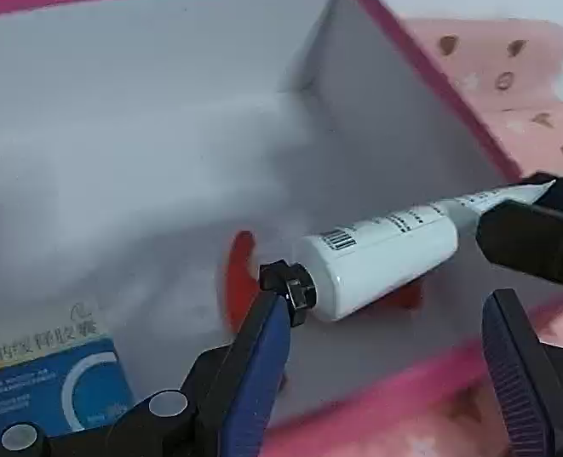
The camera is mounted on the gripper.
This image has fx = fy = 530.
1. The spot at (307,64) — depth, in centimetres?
The spot at (307,64) sits about 34.2 cm away.
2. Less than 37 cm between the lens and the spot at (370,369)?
Yep
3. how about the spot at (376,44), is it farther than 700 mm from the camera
Nope
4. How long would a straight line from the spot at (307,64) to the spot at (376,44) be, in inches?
2.9 in
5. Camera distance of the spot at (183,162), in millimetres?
Roughly 312 mm from the viewpoint.
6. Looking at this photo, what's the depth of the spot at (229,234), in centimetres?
28.9 cm or so.
